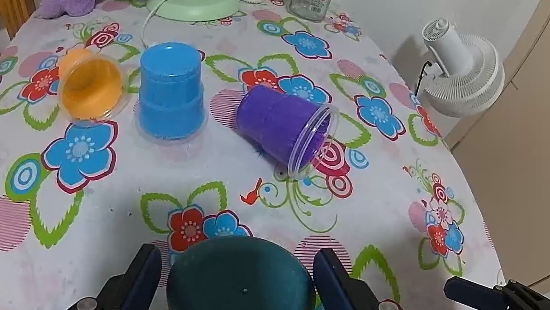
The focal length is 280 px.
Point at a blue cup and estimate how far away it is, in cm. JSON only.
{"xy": [170, 93], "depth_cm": 22.8}
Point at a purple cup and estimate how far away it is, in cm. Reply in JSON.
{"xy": [285, 125], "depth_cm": 23.1}
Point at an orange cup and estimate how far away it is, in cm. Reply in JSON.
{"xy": [90, 88], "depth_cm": 29.7}
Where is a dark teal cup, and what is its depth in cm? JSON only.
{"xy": [239, 295], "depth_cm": 10.4}
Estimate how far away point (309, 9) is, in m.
0.46
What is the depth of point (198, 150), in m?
0.28
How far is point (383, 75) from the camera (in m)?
0.42
